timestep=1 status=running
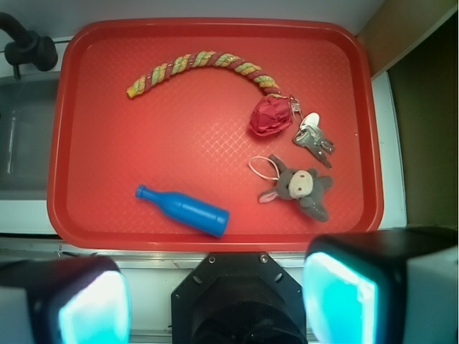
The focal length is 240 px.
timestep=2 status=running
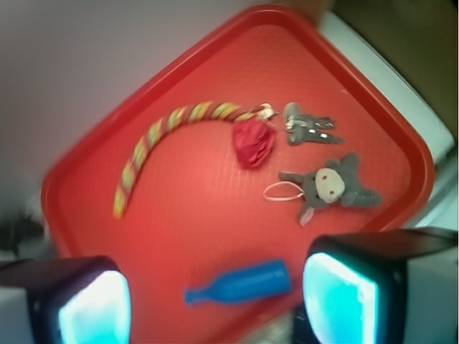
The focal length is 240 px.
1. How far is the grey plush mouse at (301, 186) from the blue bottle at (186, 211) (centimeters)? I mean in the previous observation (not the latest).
Approx. 13.0 centimetres
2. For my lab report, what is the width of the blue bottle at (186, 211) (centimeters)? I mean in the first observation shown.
Approx. 3.2 centimetres
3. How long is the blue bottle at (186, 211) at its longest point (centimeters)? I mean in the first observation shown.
Approx. 11.2 centimetres
